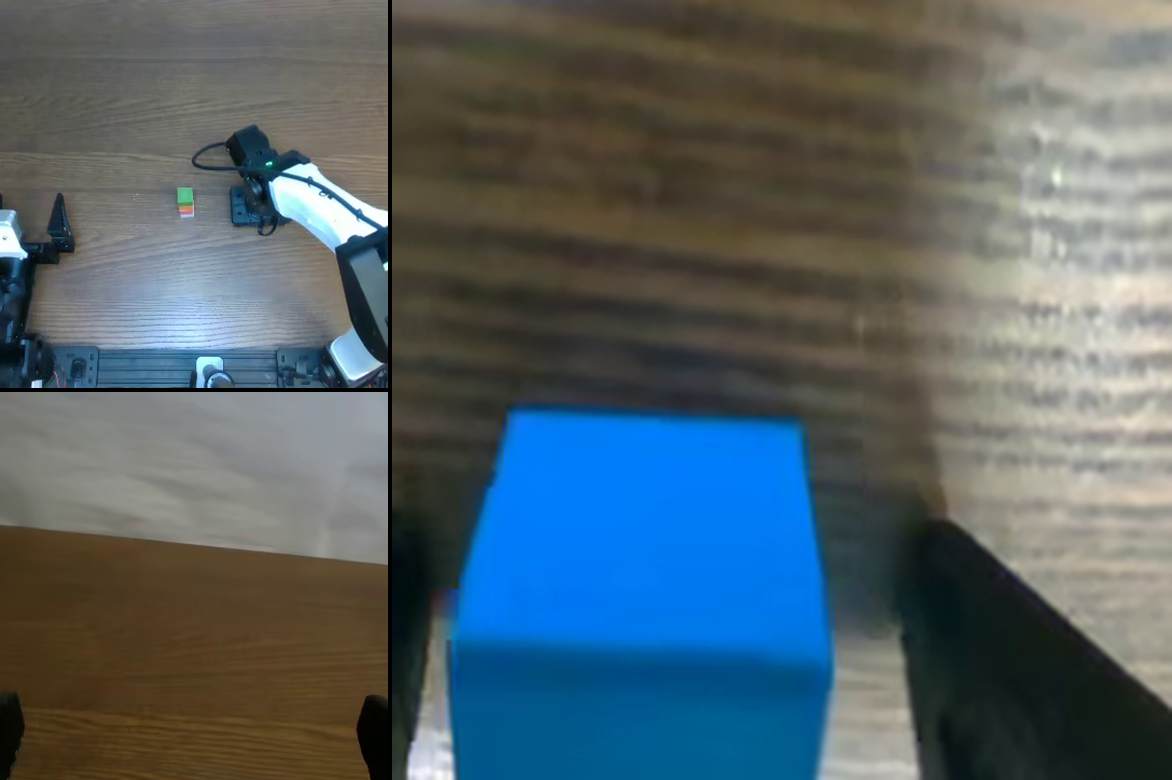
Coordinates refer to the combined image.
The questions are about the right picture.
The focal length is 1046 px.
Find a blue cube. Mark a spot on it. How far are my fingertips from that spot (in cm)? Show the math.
Where the fingertips would meet: pixel (661, 576), depth: about 9.9 cm
Blue cube: pixel (638, 626), depth: about 6.9 cm
Forward = object depth - fingertip depth = 6.9 - 9.9 = -3.0 cm
Right of the fingertips: about -0.2 cm
Down from the fingertips: about -0.6 cm
Straight-line distance = sqrt(forward^2 + right^2 + down^2) = sqrt((-3.0)^2 + (-0.2)^2 + (-0.6)^2) = 3.1 cm
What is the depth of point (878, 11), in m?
0.077
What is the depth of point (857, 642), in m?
0.101
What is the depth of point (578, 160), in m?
0.082
